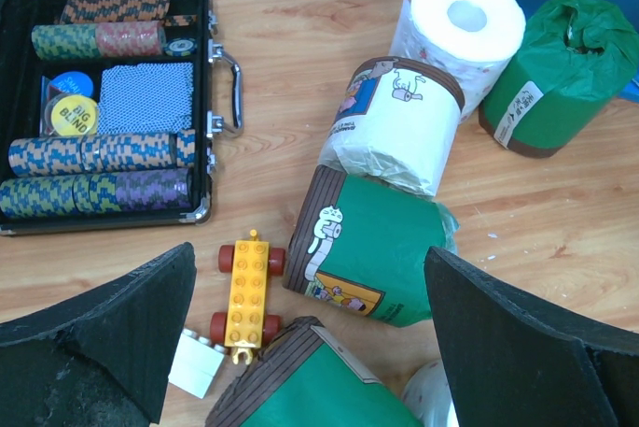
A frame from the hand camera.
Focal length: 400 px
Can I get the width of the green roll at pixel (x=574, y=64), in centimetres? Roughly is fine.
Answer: The breadth of the green roll at pixel (x=574, y=64) is about 10 centimetres.
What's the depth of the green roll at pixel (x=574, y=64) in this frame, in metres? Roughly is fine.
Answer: The green roll at pixel (x=574, y=64) appears at a camera distance of 0.35 metres.
